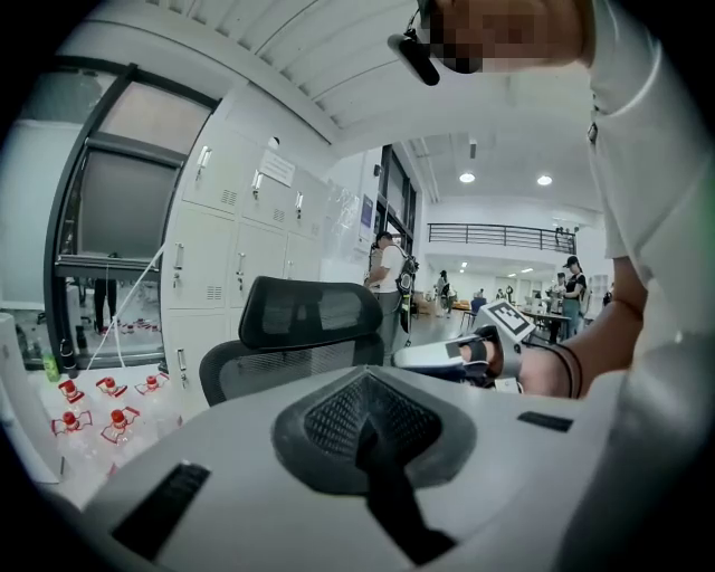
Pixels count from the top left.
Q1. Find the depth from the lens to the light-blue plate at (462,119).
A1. not in the image

